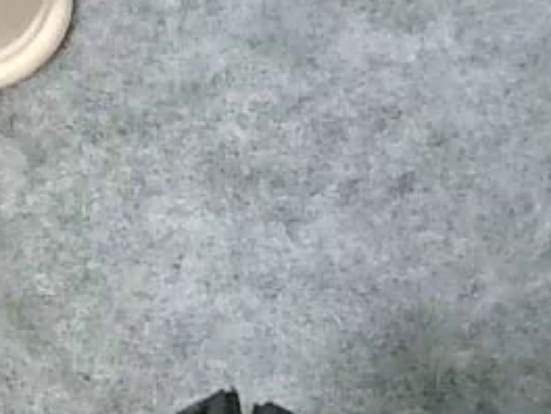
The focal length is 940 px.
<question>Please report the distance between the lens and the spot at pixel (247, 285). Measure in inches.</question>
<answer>7.1</answer>
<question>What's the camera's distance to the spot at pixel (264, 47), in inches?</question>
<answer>7.9</answer>
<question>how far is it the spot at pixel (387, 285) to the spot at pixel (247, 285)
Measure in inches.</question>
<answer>1.1</answer>
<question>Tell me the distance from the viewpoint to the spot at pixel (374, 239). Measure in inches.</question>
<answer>7.0</answer>
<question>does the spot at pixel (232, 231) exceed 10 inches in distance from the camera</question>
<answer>No</answer>
